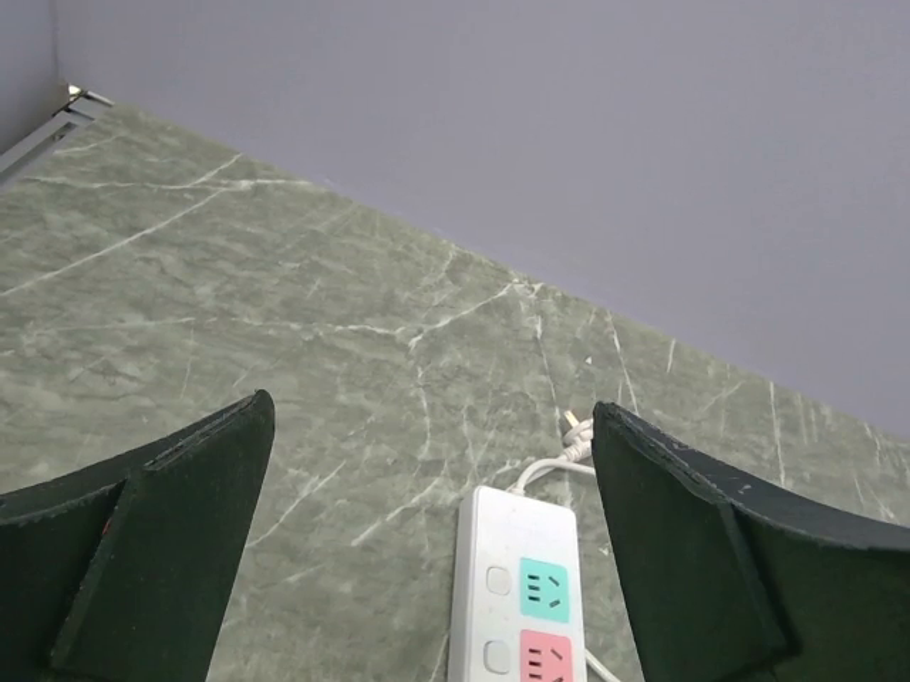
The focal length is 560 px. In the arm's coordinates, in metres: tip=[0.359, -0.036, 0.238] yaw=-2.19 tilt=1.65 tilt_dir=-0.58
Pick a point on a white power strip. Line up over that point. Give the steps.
White power strip: pixel (516, 600)
Where the gripper would land: (267, 641)
Gap right in the picture ~ 0.133 m
Gap up in the picture ~ 0.031 m
Picture right, in the arm's axes = (cos(yaw), sin(yaw)) = (cos(-2.19), sin(-2.19)) = (-0.580, -0.814)
Picture up, in the arm's axes = (-sin(yaw), cos(yaw)) = (0.814, -0.580)
Move = gap right * picture right + gap up * picture up = 0.133 * (-0.580, -0.814) + 0.031 * (0.814, -0.580) = (-0.052, -0.126) m
New position = tip + move = (0.359, -0.036) + (-0.052, -0.126) = (0.307, -0.162) m
Length of the move = sqrt((-0.052)**2 + (-0.126)**2) = 0.136 m
Already lined up (within 0.02 m)? 0.136 >= 0.02, so no
